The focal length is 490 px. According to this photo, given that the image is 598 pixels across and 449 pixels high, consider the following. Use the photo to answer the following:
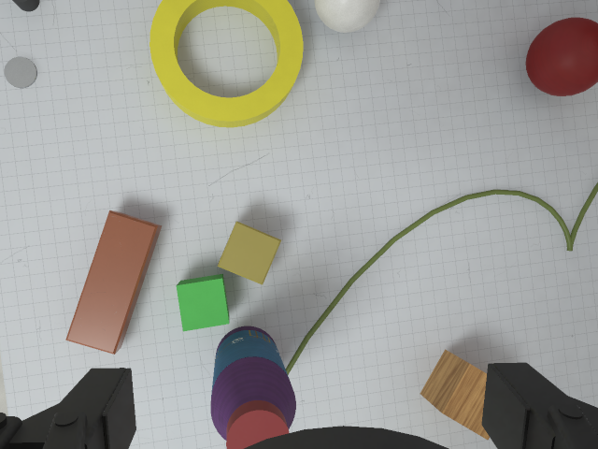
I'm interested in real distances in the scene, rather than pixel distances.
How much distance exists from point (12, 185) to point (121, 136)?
0.282 feet

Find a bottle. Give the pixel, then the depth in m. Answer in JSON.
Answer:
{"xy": [250, 389], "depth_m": 0.254}

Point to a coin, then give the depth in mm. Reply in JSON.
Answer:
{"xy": [21, 72], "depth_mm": 351}

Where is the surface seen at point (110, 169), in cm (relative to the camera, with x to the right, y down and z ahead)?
(-14.1, -4.1, 36.2)

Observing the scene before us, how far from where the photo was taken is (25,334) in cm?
35.3

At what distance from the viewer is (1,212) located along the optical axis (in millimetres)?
351

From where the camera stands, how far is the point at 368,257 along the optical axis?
1.279ft

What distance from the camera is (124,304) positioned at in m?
0.340

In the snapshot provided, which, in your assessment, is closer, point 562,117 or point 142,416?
point 142,416

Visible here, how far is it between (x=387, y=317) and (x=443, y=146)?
0.143 meters

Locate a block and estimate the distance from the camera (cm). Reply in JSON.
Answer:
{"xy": [203, 302], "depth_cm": 34.0}

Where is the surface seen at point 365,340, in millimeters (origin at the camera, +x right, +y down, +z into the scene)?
(52, 91, 389)

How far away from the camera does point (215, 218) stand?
37.3cm

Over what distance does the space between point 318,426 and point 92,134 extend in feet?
0.921

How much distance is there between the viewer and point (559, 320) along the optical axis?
1.353 feet

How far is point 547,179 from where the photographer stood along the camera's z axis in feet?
1.348

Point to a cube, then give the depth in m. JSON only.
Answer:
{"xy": [249, 253], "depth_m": 0.342}

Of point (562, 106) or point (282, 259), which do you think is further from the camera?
point (562, 106)

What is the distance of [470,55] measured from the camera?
0.402 m

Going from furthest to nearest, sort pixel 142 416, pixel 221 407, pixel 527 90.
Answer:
pixel 527 90 → pixel 142 416 → pixel 221 407

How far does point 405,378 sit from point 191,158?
240 mm
